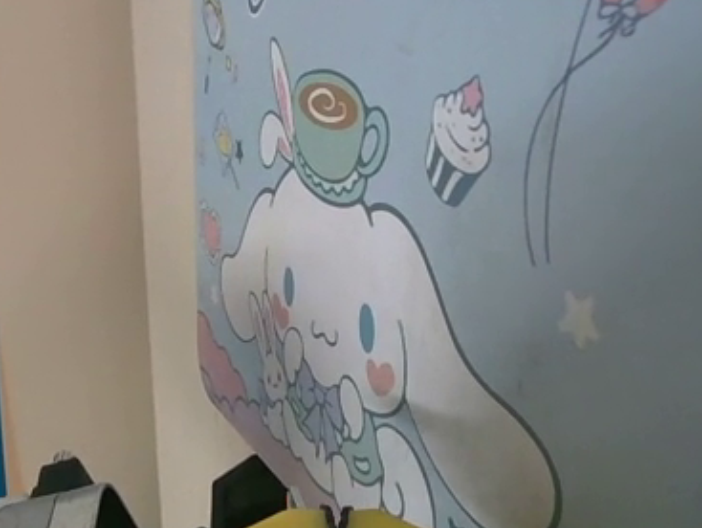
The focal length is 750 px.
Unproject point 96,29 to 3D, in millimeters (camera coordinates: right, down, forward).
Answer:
(-245, -225, 715)

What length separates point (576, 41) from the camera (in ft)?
0.258

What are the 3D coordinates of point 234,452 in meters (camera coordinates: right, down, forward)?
(-0.072, 0.115, 0.455)

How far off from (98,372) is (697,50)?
718 mm

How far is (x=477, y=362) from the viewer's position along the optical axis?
0.316 feet

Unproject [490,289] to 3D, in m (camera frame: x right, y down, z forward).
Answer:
(0.017, 0.003, 0.093)

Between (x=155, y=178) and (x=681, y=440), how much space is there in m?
0.573

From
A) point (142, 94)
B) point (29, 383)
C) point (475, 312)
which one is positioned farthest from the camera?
point (29, 383)

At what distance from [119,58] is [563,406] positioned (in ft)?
2.364

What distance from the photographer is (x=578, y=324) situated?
0.081m

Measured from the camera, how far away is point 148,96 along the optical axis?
616mm

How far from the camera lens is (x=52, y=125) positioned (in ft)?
2.292

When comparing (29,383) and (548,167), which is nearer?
(548,167)

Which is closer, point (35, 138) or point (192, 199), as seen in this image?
point (192, 199)

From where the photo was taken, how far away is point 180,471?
588 millimetres

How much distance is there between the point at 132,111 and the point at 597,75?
70.9cm

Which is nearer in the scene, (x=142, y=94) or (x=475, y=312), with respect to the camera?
(x=475, y=312)

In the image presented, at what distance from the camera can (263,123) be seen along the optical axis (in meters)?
0.151

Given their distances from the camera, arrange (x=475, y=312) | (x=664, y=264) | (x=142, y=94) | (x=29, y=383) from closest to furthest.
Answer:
(x=664, y=264)
(x=475, y=312)
(x=142, y=94)
(x=29, y=383)

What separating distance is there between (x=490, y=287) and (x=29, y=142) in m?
0.686

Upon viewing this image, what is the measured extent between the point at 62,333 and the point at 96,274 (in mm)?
65

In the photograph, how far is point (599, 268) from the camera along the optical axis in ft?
0.257

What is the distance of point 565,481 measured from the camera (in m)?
0.084
